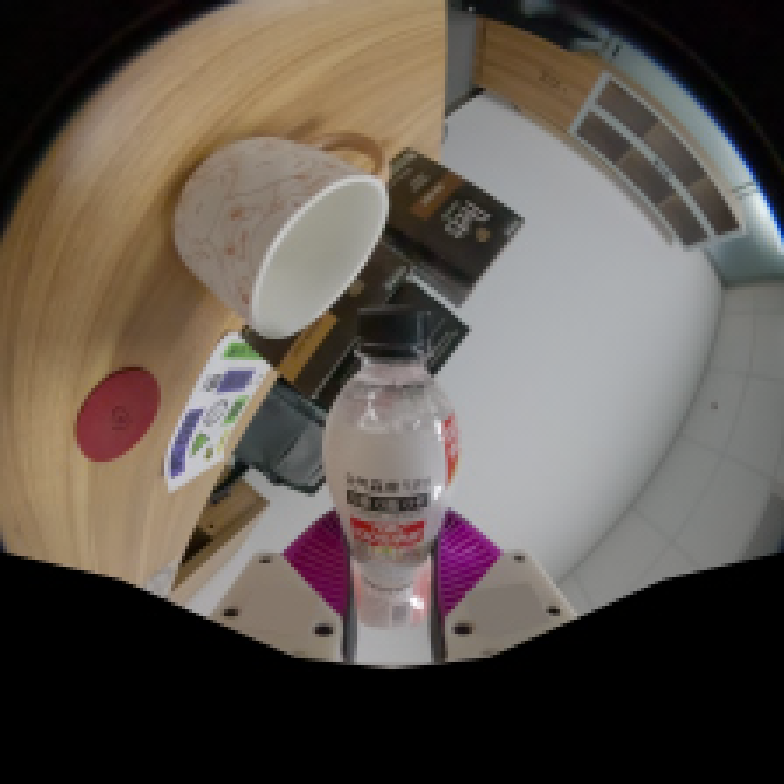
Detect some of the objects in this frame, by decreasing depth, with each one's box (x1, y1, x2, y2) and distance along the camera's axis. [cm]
1. wooden cabinet: [172, 480, 266, 606]; 98.7 cm
2. black coffee packet: [242, 242, 410, 399]; 25.7 cm
3. black coffee packet: [315, 284, 469, 413]; 25.2 cm
4. black coffee packet: [385, 147, 525, 304]; 24.8 cm
5. white patterned mug: [175, 133, 388, 340]; 8.7 cm

